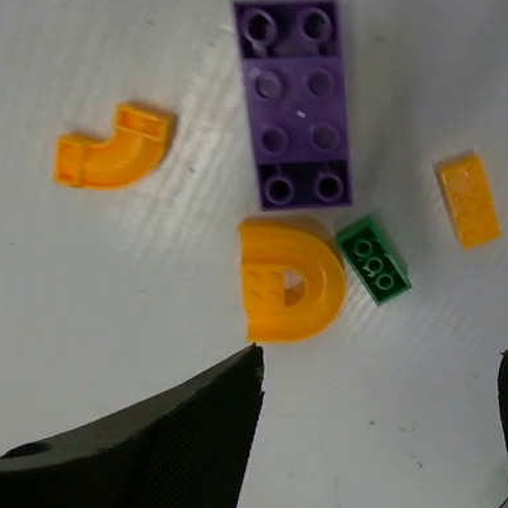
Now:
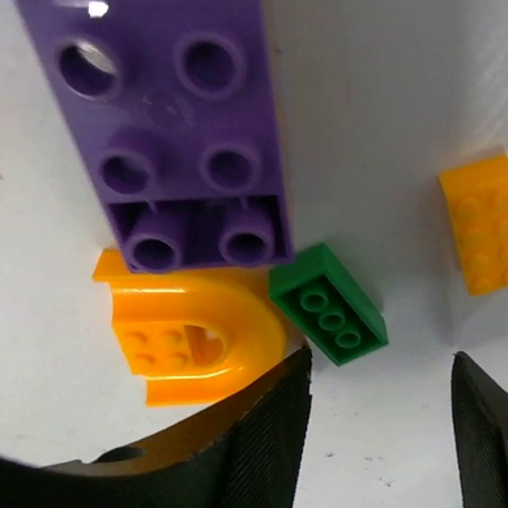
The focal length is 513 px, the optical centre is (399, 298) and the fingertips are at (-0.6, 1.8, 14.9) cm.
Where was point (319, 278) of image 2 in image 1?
[366, 229]
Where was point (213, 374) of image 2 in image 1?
[296, 311]
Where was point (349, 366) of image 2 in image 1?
[385, 306]
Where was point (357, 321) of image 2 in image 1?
[390, 267]
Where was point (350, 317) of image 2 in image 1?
[386, 263]
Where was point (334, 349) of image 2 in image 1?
[376, 289]
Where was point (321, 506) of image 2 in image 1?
[364, 490]
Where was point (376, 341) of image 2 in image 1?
[403, 284]
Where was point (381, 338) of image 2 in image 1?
[407, 283]
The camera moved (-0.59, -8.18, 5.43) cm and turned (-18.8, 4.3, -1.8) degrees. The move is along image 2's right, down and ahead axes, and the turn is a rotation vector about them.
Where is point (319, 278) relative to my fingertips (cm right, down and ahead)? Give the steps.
Match in image 1: (366, 229)
Lens distortion: small
Without the rotation = (366, 229) rotated by (18.8, -4.3, 1.8) degrees = (326, 39)
Parallax in y = 39 - 278 = -239 px
Pixels from centre = 39 - 298 = -259 px
Depth = (focal length · move down - pixels from centre · move ahead) / parallax = (513 · (-8.18) - (-259) · 5.43) / (-239) = (-4196.34 - (-1406.37)) / (-239) = -2789.97 / (-239) = 11.7 cm
Right of the camera = (x - centre x) · depth / focal length = (319 - 399) · 11.7 / 513 = -1.8 cm
Down from the camera = (y - centre y) · depth / focal length = (278 - 298) · 11.7 / 513 = -0.5 cm
From the fingertips = (right, down, depth) - fingertips = (-1.8, -0.5, 11.7) - (-0.6, 1.8, 14.9) = (-1.2, -2.3, -3.2) cm
Between the fingers? no
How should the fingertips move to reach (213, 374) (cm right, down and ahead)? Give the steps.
Match in image 1: (296, 311)
Lens distortion: small
Without the rotation = (296, 311) rotated by (18.8, -4.3, 1.8) degrees = (251, 132)
Parallax in y = 132 - 374 = -242 px
Pixels from centre = 132 - 298 = -166 px
Depth = (focal length · move down - pixels from centre · move ahead) / parallax = (513 · (-8.18) - (-166) · 5.43) / (-242) = (-4196.34 - (-901.38)) / (-242) = -3294.96 / (-242) = 13.6 cm
Right of the camera = (x - centre x) · depth / focal length = (213 - 399) · 13.6 / 513 = -4.9 cm
Down from the camera = (y - centre y) · depth / focal length = (374 - 298) · 13.6 / 513 = 2.0 cm
From the fingertips = (right, down, depth) - fingertips = (-4.9, 2.0, 13.6) - (-0.6, 1.8, 14.9) = (-4.3, 0.2, -1.3) cm
Between the fingers? maybe
